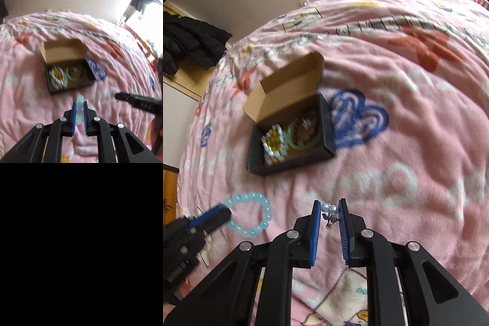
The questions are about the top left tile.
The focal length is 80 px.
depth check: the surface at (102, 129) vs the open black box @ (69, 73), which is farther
The open black box @ (69, 73) is the farther one.
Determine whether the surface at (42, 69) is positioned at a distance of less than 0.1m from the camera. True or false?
false
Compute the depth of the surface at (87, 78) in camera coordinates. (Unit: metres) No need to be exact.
0.28m.
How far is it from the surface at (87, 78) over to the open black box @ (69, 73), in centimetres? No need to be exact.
Close to 6cm.
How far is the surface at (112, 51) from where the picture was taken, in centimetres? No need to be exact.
It's roughly 40cm from the lens.
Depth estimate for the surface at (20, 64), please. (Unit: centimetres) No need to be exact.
Roughly 23cm from the viewpoint.
